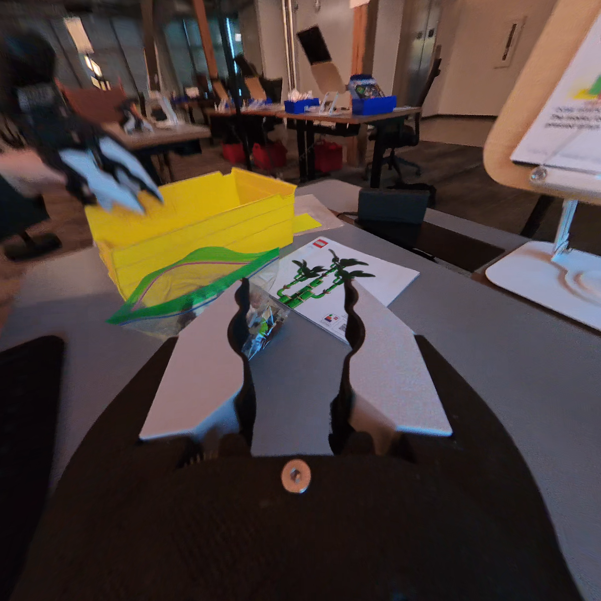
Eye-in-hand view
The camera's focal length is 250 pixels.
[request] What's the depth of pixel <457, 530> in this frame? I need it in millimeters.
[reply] 43 millimeters, roughly.
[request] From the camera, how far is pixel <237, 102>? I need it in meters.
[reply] Around 2.643 meters.
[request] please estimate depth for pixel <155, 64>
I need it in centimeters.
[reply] Its depth is about 147.3 centimeters.
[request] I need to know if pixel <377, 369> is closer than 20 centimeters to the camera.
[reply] yes
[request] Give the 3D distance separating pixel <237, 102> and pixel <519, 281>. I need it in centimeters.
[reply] 322.6 centimeters or so.
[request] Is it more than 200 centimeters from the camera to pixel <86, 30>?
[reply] yes
